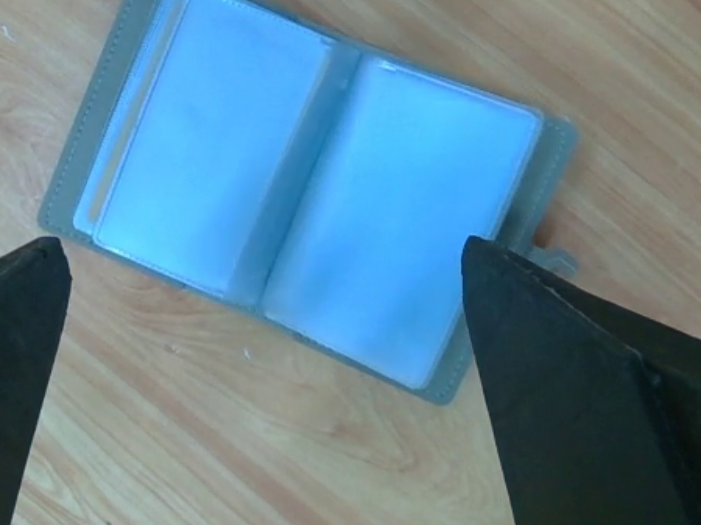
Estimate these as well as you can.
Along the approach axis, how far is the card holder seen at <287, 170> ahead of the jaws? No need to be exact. 6 centimeters along the approach axis.
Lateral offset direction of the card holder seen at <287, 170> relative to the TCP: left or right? For the card holder seen at <287, 170>, it's right.
